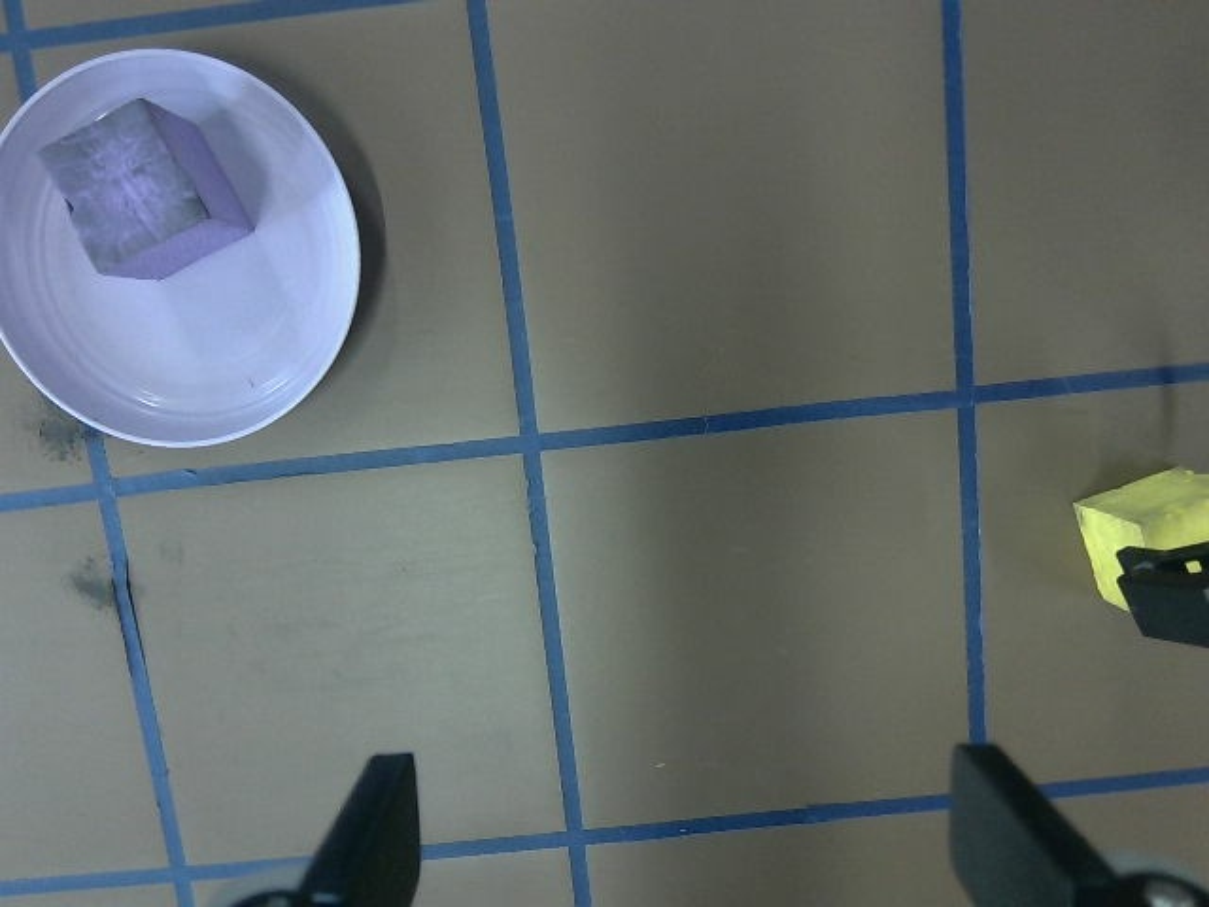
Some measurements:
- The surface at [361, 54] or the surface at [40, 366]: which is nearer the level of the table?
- The surface at [361, 54]
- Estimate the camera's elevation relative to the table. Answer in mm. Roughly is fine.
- 482 mm
